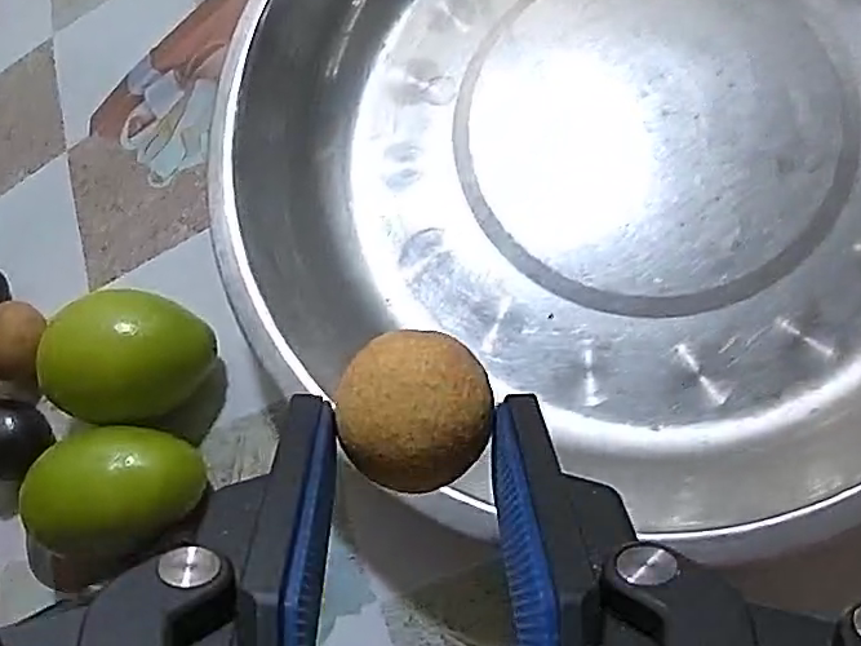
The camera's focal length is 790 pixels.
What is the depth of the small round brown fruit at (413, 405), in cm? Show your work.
Real size ≈ 2.5 cm
Edges: (398, 329), (431, 491)
Size in pixels = sqrt((431 - 398)^2 + (491 - 329)^2) = 165 px
Distance from the camera = focal length * real size / size in pixels = 790 * 2.5 / 165 = 12.0 cm
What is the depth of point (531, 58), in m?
0.227
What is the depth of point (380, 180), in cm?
22.6
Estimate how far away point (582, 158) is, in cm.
21.0
